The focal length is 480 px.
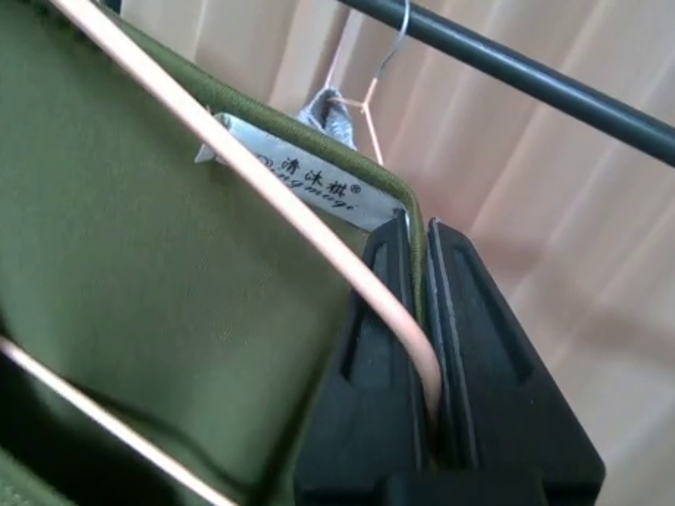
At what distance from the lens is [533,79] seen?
0.31 m

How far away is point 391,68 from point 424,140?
106 millimetres

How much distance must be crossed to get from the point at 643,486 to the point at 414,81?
2.213ft

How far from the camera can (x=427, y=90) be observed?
62.2 centimetres

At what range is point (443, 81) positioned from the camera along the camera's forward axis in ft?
1.99

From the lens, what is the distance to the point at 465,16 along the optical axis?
1.877ft

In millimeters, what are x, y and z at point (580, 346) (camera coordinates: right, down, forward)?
(344, 133, 644)

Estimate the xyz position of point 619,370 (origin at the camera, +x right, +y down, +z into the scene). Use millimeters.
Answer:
(392, 163, 626)

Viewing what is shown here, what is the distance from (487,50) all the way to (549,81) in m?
0.05

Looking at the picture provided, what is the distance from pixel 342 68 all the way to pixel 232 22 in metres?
0.20

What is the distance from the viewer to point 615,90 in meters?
0.52

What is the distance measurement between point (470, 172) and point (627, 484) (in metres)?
0.53

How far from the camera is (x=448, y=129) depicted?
24.87 inches

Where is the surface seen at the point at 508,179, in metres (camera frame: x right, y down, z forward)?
(0.229, -0.098, 0.620)

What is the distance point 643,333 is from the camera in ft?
1.95

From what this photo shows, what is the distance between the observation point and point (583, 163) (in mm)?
565

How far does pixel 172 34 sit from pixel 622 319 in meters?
0.77

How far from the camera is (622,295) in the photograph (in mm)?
595
